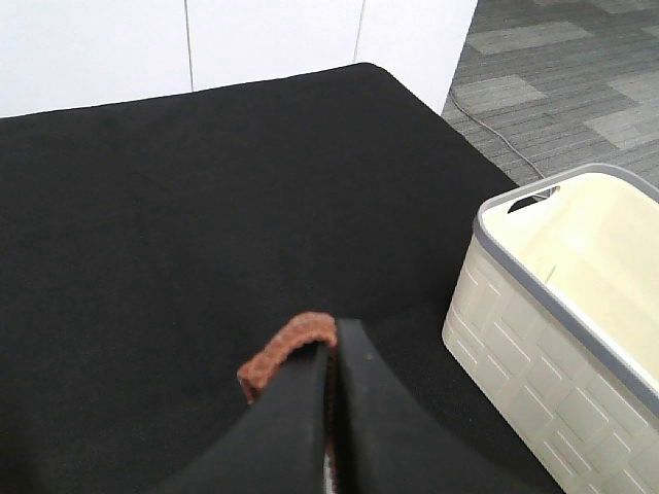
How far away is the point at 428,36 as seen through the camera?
1.320m

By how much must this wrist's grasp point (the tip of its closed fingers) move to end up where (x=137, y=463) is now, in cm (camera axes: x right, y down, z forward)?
(-19.0, 20.7, 39.2)

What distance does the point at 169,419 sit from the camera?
0.547 metres

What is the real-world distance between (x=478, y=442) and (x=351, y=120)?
2.096 feet

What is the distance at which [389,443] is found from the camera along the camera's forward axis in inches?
2.77

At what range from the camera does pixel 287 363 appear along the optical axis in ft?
0.310

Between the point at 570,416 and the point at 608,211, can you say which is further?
the point at 608,211

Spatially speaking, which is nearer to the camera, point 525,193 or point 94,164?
point 525,193

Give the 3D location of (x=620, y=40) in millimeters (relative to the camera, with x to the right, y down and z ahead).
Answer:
(1836, -1154, 3219)

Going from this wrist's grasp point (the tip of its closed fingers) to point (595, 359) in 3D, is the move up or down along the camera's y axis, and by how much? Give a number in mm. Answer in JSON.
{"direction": "down", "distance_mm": 87}

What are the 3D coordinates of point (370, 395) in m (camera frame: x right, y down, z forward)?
(0.007, 0.028, 0.084)

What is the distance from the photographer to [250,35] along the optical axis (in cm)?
103.6

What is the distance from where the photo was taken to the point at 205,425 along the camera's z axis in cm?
54.7

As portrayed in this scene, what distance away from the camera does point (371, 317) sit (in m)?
0.671

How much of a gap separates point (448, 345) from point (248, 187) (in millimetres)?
398

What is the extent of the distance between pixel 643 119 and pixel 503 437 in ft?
8.217

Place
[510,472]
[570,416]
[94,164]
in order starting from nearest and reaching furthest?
1. [570,416]
2. [510,472]
3. [94,164]

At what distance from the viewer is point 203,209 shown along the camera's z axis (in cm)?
78.1

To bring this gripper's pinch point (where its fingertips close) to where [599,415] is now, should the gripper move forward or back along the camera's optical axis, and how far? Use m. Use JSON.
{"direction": "forward", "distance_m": 0.343}

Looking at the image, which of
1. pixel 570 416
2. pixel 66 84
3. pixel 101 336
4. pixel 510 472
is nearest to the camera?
pixel 570 416

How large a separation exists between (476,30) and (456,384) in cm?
294.9

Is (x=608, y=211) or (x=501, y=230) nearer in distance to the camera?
(x=501, y=230)

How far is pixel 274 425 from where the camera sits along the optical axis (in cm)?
7.5

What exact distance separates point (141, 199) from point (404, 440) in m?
0.775

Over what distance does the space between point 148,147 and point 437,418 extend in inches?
24.80

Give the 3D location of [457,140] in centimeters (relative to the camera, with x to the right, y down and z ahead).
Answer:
(25.5, -16.5, 100.1)

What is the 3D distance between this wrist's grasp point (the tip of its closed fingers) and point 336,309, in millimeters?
560
